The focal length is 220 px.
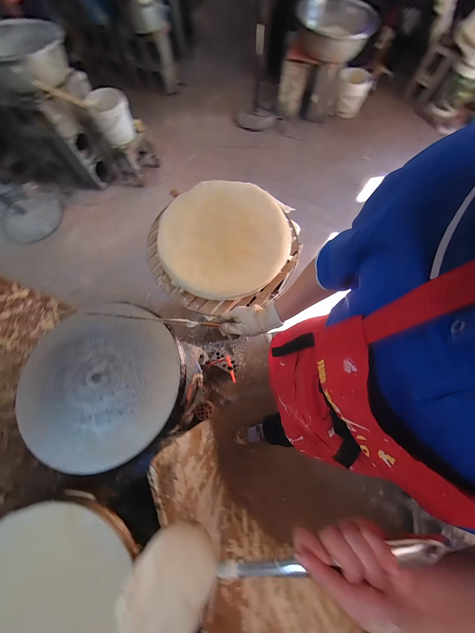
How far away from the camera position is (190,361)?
2.579 ft

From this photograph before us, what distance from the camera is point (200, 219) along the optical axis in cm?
66.8

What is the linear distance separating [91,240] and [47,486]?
1.764 meters

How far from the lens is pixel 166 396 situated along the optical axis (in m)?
0.519

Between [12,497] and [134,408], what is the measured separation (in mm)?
596

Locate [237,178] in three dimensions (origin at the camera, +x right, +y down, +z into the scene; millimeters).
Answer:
(-2, -1511, 2411)

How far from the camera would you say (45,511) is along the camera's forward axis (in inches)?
18.10

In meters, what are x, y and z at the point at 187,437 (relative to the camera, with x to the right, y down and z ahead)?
(-0.198, 0.476, 0.865)

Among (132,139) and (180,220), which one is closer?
(180,220)

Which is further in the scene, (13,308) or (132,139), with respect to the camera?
(132,139)

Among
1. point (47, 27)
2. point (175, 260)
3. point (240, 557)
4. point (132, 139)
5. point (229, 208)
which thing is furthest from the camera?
point (132, 139)

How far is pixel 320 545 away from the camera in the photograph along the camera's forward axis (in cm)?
22.9

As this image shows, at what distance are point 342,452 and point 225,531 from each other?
0.771 m

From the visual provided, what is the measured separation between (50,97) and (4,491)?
202.0 cm

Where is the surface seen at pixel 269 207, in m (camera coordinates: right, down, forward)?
(0.108, -0.364, 0.734)

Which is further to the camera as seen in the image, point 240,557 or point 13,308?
point 240,557

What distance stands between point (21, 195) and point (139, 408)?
7.653 ft

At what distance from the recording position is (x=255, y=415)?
1313 mm

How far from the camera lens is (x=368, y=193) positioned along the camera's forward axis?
1.954 metres

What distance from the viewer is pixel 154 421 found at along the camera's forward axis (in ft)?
1.650

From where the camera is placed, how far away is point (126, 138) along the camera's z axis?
1657 millimetres

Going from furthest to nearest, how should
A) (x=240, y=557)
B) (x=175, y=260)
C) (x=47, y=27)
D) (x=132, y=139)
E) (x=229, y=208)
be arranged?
(x=132, y=139), (x=47, y=27), (x=240, y=557), (x=229, y=208), (x=175, y=260)

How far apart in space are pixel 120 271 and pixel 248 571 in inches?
71.64
